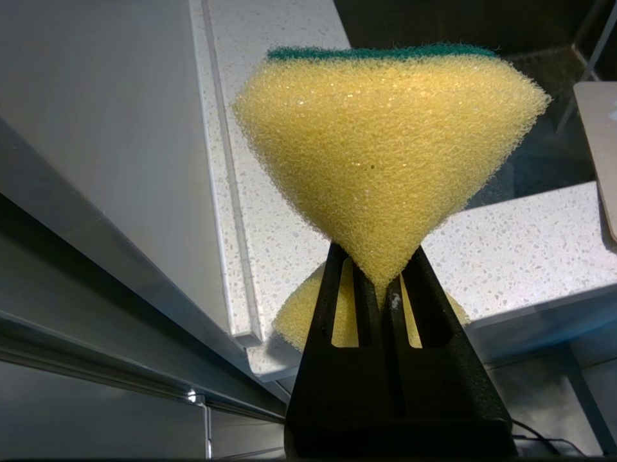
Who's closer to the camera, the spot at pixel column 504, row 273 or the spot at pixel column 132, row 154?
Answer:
The spot at pixel column 132, row 154.
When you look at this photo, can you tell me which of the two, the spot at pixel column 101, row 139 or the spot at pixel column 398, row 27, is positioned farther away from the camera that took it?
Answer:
The spot at pixel column 398, row 27.
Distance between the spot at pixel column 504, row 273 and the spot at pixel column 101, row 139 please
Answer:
314 mm.
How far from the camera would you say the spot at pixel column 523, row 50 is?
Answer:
753 mm.
